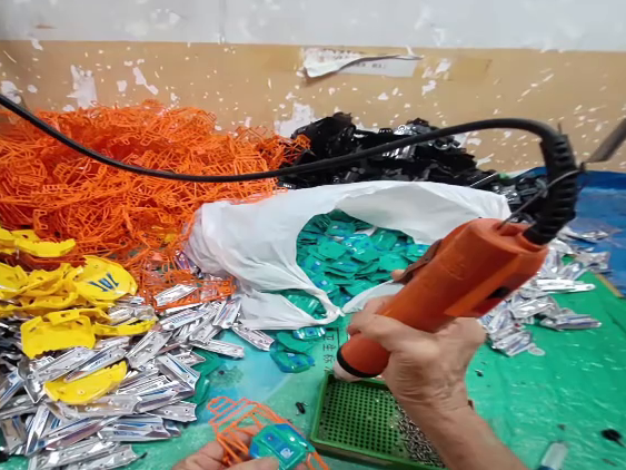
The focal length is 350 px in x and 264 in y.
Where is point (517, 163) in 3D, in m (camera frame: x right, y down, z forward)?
(0.454, -0.203, 0.935)

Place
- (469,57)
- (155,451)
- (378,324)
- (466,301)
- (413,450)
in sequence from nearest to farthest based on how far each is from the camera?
(466,301) < (378,324) < (155,451) < (413,450) < (469,57)

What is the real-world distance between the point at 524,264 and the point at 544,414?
0.300m

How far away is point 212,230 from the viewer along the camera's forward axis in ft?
1.602

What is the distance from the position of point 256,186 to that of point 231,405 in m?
0.422

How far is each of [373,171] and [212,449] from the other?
0.621m

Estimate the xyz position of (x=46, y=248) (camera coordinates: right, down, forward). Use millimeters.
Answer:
(-338, 20, 408)

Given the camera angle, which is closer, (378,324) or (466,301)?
(466,301)

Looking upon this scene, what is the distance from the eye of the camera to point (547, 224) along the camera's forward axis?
0.177 metres

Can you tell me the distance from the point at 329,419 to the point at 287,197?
14.42 inches

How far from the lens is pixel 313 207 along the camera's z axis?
1.557 feet

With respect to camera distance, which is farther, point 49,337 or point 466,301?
point 49,337

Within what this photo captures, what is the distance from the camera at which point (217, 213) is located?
528mm

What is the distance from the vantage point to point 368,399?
323mm

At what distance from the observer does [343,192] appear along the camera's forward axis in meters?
0.498

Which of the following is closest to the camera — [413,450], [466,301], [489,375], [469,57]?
[466,301]

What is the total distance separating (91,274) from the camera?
40.8 cm

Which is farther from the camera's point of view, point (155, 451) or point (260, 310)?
point (260, 310)

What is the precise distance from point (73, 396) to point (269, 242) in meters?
0.307

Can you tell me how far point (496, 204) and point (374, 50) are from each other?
1.595 feet

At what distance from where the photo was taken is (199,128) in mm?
629

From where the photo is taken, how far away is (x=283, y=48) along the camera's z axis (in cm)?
75.5

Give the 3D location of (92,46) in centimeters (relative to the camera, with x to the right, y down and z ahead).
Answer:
(-42.4, -46.9, 71.8)
